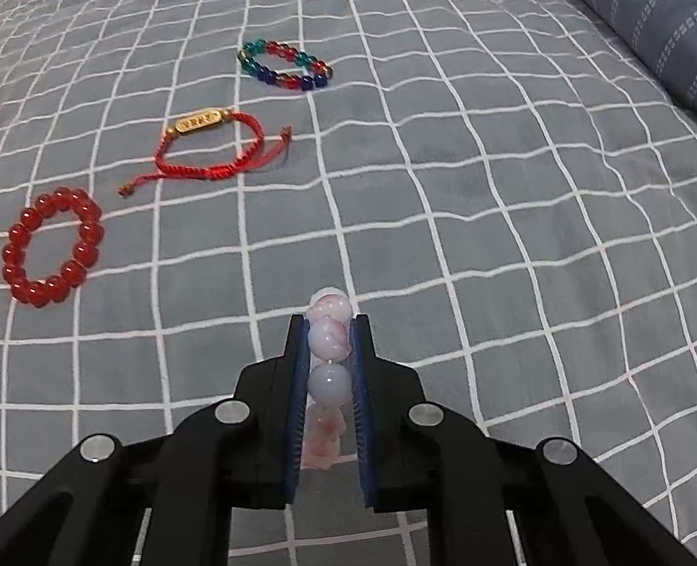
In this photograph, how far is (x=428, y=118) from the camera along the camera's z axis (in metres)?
0.254

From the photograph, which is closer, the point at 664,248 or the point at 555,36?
the point at 664,248

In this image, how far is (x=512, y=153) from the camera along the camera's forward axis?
24.3 centimetres

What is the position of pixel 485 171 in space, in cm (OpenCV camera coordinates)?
(8.1, -6.4, 23.9)

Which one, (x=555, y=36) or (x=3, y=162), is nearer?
(x=3, y=162)

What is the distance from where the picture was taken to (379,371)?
0.312 feet

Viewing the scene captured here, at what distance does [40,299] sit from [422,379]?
0.203 m

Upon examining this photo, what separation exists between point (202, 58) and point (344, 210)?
0.181 meters

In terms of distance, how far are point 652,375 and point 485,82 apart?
0.218 meters

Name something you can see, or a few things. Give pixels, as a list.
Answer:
- pink bead bracelet (328, 350)

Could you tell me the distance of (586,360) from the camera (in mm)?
196

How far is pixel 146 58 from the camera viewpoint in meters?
0.288

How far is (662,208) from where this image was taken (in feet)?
0.744

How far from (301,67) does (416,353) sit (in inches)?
8.35

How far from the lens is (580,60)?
0.942ft

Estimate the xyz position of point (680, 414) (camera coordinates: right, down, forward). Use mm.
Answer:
(182, 80, 180)

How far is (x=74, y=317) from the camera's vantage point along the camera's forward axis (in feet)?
0.639

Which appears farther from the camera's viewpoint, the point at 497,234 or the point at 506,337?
the point at 497,234
